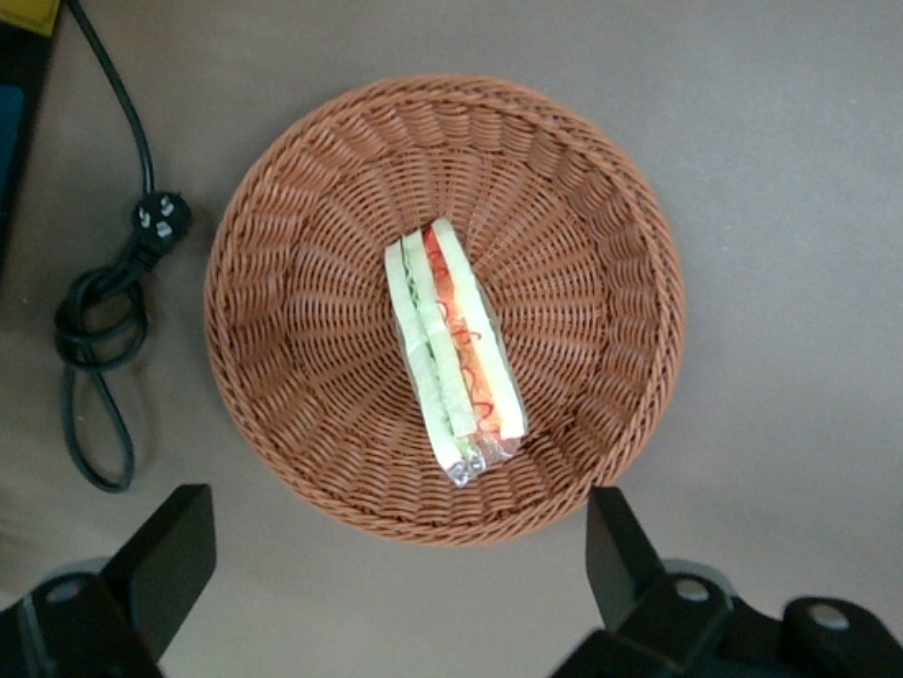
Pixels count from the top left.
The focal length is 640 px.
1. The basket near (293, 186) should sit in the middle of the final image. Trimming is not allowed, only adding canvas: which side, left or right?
left
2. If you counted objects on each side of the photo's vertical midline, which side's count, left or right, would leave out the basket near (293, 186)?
right
